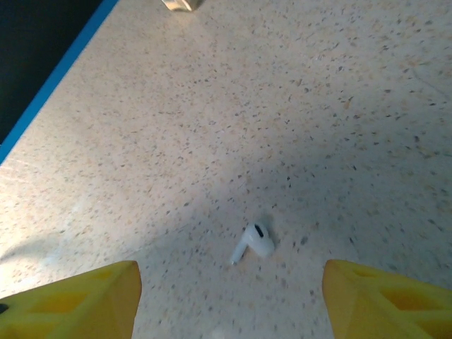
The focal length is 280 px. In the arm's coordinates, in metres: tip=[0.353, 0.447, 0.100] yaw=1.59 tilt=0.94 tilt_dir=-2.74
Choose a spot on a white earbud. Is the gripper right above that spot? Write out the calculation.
White earbud: pixel (256, 238)
Going straight down, the gripper lands at: (296, 278)
Offset right in the image ≈ -0.019 m
Offset up in the image ≈ 0.023 m
Image right, in the arm's axes = (cos(yaw), sin(yaw)) = (cos(1.59), sin(1.59)) = (-0.019, 1.000)
Image up, in the arm's axes = (-sin(yaw), cos(yaw)) = (-1.000, -0.019)
Move = offset right · image right + offset up · image up = -0.019 · (-0.019, 1.000) + 0.023 · (-1.000, -0.019) = (-0.023, -0.019) m
New position = tip + move = (0.353, 0.447) + (-0.023, -0.019) = (0.330, 0.428) m
Distance to move = √((-0.023)² + (-0.019)²) = 0.030 m
Lined up (within 0.02 m)? 0.030 ≥ 0.02, so no
